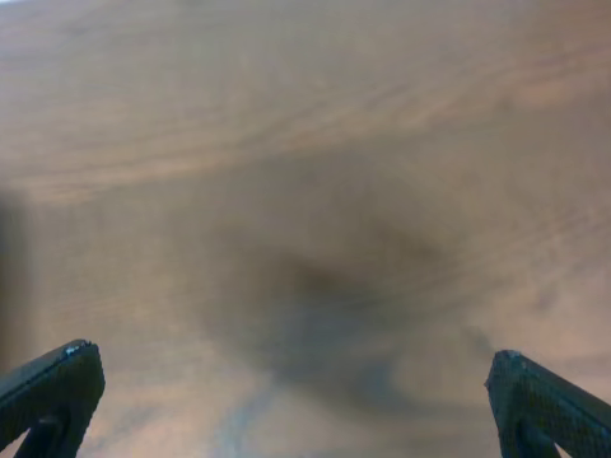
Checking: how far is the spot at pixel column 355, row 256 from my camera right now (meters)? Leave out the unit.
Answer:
0.305
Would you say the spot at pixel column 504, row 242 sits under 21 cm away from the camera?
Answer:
no
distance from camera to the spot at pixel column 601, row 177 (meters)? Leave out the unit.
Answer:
0.335
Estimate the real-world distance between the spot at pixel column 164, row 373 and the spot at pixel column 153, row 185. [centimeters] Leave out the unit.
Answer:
15.6
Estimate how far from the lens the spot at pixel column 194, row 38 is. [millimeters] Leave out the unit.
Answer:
441
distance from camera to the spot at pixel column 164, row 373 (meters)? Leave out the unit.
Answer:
0.266
